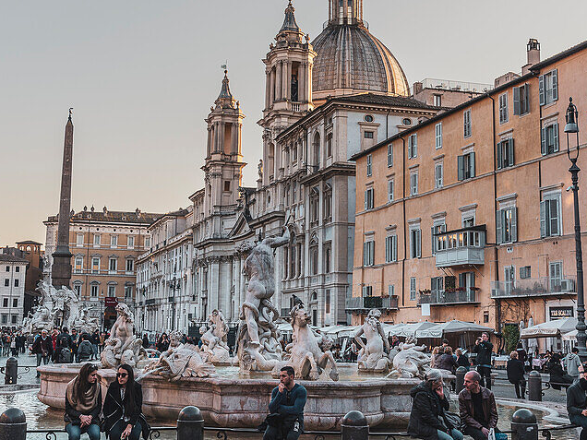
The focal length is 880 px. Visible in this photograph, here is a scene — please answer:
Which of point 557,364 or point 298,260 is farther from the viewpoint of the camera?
point 298,260

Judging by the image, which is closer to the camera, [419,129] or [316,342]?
[316,342]

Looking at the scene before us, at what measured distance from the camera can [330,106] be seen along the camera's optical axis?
199ft

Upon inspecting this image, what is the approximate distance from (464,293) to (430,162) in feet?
27.1

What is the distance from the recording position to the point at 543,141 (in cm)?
3851

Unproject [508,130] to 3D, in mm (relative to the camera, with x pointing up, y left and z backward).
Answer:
(4205, -10080, -41059)

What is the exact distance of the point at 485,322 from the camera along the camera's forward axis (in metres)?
41.8

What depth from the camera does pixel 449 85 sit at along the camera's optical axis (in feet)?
252

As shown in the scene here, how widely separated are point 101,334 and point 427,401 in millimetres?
35145

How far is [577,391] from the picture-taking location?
35.9 feet

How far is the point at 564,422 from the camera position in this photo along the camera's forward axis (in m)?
14.5

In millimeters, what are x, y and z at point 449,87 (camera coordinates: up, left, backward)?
(11539, -13507, -75848)

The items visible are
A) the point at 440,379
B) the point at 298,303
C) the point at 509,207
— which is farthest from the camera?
the point at 509,207

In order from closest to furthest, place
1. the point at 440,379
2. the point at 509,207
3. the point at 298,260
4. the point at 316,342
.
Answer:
the point at 440,379
the point at 316,342
the point at 509,207
the point at 298,260

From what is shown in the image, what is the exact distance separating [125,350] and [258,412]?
4515 millimetres

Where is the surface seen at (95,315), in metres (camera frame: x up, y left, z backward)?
(-7.20, 15.04, -67.65)

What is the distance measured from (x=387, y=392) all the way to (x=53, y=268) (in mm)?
46678

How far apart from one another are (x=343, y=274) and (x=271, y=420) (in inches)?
1926

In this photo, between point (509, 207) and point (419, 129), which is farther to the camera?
point (419, 129)

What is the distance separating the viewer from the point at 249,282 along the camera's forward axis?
17.7 meters

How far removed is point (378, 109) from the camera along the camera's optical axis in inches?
2391

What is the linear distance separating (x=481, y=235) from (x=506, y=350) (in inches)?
234

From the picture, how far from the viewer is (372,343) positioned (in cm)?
1840
